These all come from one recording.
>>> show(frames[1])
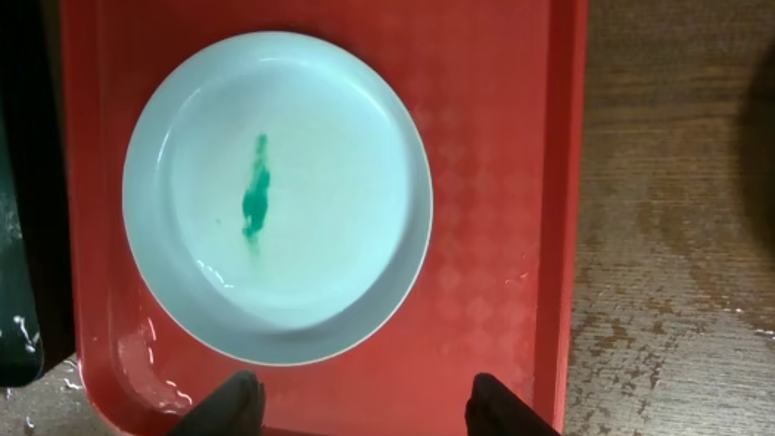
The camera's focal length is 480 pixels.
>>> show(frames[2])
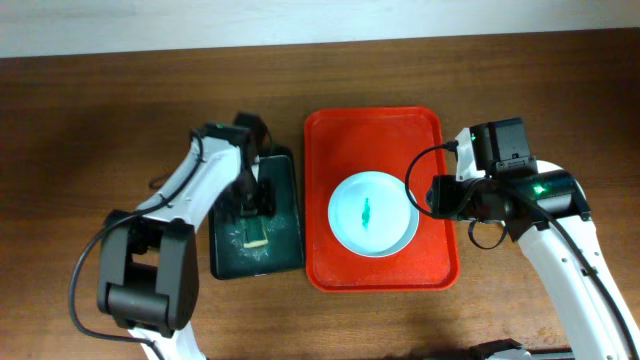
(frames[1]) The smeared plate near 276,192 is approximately 189 millimeters in width.
